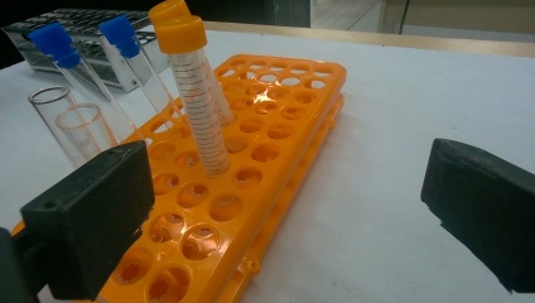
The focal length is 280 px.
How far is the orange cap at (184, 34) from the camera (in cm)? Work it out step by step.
True size ~ 2.1 cm
Endpoints: (157, 39), (204, 31)
Size in the image = sqrt((204 - 157)**2 + (39 - 31)**2) = 48 px
Depth = focal length * true size / size in the image = 280 * 2.1 / 48 = 12.2 cm
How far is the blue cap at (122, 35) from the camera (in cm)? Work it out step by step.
True size ~ 1.5 cm
Endpoints: (111, 44), (133, 29)
Size in the image = sqrt((133 - 111)**2 + (44 - 29)**2) = 27 px
Depth = focal length * true size / size in the image = 280 * 1.5 / 27 = 15.6 cm
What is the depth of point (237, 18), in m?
1.49
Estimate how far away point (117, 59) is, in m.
0.34
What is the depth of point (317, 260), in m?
0.17
